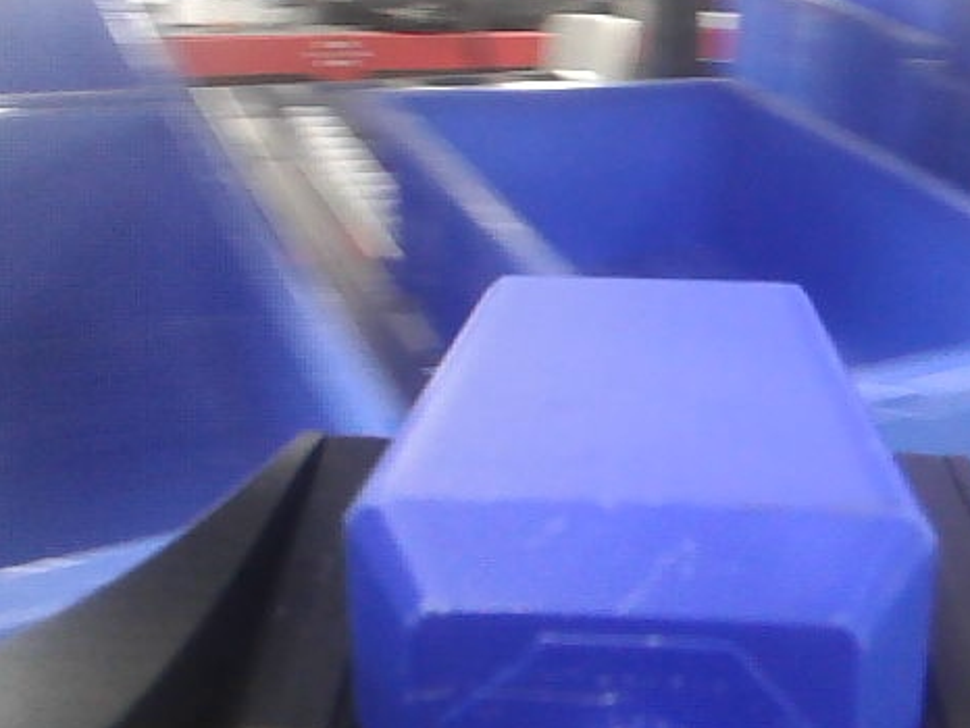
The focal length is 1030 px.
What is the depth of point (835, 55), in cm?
110.2
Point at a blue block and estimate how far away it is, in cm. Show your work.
Location: (640, 541)
Endpoints: (350, 558), (931, 558)
Apparent size = 931 − 350 = 581 px
Physical size ≈ 4.2 cm
Depth = focal length × physical size ÷ apparent size = 1030 × 4.2 ÷ 581 = 7.4 cm
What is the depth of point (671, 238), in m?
0.984
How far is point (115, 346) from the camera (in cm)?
74.1
